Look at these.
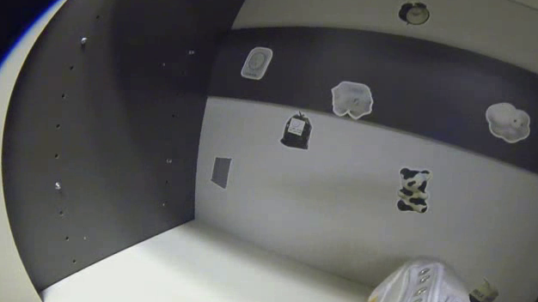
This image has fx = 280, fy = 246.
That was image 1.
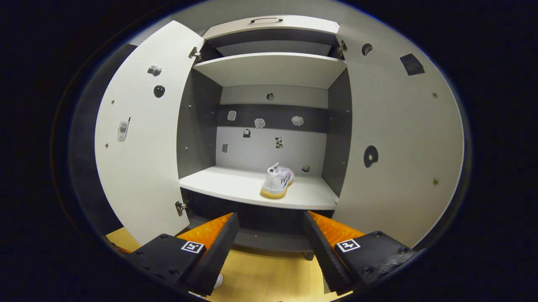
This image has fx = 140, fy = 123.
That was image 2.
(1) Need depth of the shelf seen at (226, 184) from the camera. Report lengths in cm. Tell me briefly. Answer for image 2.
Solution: The depth of the shelf seen at (226, 184) is 38.3 cm.
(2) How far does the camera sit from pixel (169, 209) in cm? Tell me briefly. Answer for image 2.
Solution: The camera sees pixel (169, 209) at a depth of 28.4 cm.
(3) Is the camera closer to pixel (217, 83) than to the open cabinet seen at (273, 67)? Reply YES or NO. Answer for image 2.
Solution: NO.
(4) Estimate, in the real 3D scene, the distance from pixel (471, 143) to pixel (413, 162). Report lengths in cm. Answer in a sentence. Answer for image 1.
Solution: The real-world distance between pixel (471, 143) and pixel (413, 162) is approximately 6.2 cm.
